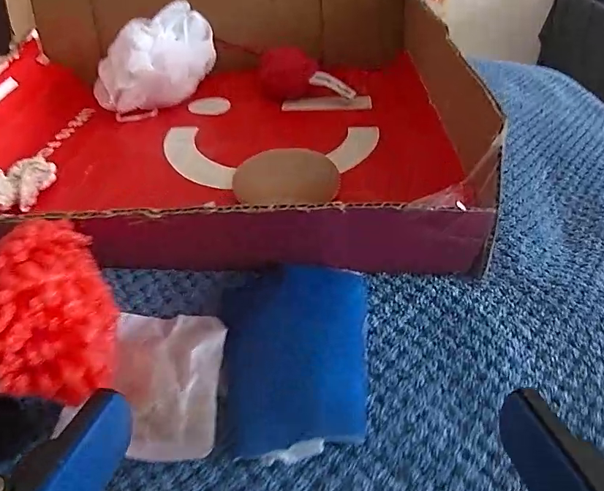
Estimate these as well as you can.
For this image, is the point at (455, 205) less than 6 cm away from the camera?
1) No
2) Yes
1) No
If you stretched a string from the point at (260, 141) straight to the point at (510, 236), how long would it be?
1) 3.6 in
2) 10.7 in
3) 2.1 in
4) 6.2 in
4) 6.2 in
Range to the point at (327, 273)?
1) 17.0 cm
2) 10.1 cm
1) 17.0 cm
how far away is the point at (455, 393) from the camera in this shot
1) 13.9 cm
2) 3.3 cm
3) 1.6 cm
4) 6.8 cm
1) 13.9 cm
